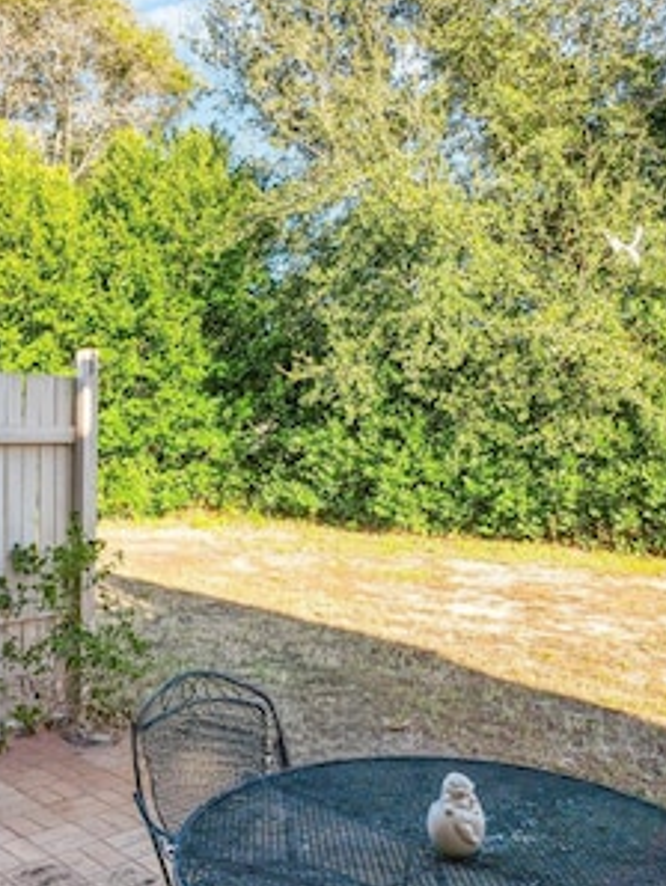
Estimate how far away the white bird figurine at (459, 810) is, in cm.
152.5
